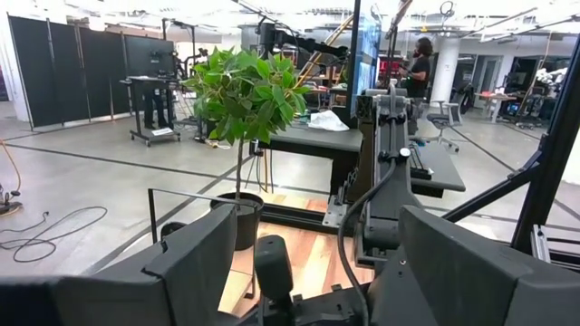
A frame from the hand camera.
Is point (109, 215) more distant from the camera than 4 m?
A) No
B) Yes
A)
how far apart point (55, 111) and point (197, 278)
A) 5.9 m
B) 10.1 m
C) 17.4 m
A)
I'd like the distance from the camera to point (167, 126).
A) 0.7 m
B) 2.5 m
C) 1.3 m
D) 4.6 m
D)
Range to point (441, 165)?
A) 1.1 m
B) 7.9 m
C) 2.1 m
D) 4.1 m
A)
